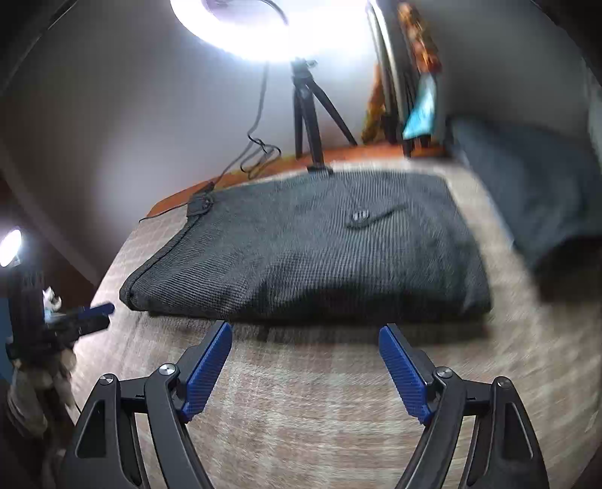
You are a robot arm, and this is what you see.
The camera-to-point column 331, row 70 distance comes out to 29 cm.
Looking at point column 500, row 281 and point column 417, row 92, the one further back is point column 417, row 92.
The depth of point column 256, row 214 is 29 cm.
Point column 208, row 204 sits 35 cm from the camera.
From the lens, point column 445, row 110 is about 30 cm away.
